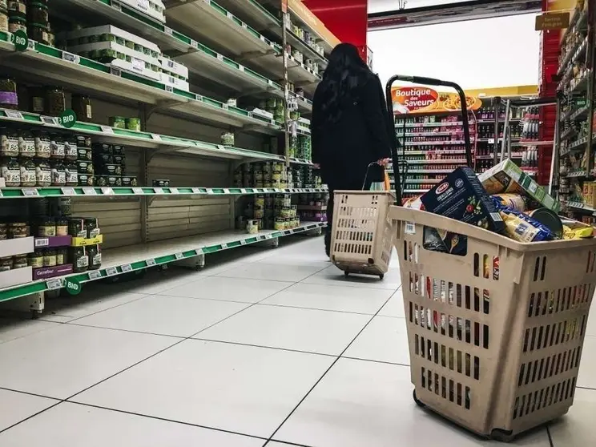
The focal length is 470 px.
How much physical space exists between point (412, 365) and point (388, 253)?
2.26 meters

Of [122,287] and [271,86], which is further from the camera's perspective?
[271,86]

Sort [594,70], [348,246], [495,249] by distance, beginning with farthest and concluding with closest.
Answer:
[594,70]
[348,246]
[495,249]

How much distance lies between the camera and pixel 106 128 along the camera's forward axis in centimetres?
281

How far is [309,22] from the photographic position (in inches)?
250

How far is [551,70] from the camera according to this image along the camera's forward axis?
8.43m

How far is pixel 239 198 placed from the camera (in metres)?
6.00

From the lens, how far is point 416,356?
1.50 meters

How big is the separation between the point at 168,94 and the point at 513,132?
32.2ft

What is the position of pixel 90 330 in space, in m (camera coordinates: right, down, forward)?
(-1.02, 0.53, 2.31)

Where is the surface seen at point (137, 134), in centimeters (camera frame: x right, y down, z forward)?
(-105, -58, 308)

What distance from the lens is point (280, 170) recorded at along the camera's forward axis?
18.0 ft

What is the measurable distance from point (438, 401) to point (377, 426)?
0.67ft

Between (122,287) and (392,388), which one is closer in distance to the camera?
(392,388)

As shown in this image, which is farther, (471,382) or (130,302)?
(130,302)

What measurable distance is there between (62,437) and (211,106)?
306cm

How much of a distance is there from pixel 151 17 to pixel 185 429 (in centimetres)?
278

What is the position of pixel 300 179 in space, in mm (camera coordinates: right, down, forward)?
(39, -611, 6441)

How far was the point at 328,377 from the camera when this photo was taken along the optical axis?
1.75 metres

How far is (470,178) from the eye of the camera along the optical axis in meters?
1.31

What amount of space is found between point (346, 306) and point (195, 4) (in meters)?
2.82

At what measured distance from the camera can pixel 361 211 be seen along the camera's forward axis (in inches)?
141

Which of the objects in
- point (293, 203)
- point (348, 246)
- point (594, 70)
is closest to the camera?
point (348, 246)
